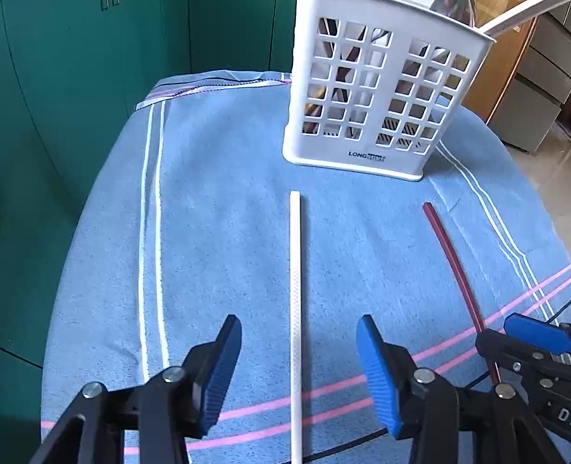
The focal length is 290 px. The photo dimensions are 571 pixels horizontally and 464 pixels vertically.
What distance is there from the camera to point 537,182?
123.7 centimetres

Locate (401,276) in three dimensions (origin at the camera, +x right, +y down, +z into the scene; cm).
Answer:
(8.1, 3.0, 18.7)

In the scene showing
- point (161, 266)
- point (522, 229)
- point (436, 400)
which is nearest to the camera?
point (436, 400)

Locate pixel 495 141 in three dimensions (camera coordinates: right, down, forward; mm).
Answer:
(313, -143, 330)

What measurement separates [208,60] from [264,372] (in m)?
1.527

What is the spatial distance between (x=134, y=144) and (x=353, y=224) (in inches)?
8.63

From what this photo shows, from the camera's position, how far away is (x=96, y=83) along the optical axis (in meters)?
0.529

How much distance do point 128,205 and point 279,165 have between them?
130 mm

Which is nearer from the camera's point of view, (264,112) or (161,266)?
(161,266)

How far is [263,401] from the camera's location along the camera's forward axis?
0.131 metres

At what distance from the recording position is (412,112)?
0.194 meters

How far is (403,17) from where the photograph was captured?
12.9 cm

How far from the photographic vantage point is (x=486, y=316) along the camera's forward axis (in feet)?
0.559

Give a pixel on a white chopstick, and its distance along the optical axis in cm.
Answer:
(296, 324), 15.9 cm

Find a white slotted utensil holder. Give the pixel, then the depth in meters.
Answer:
[381, 93], 0.182 meters

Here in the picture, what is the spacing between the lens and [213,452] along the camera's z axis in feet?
0.362

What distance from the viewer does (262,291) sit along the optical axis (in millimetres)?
171

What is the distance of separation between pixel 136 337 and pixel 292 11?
1.449 m

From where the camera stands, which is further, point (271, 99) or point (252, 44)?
point (252, 44)

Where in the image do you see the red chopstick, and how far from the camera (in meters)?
[451,255], 0.200 meters
